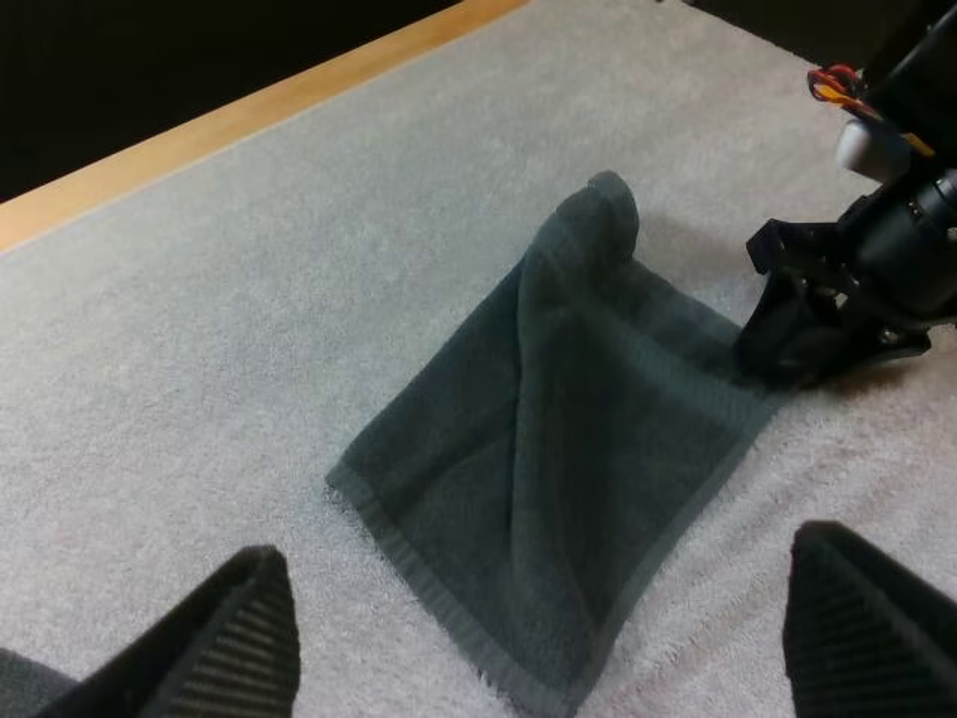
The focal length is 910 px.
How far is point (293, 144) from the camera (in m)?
0.68
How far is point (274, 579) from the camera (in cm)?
9.9
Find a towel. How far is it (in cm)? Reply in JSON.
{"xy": [530, 479], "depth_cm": 47.3}
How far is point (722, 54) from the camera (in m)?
0.72
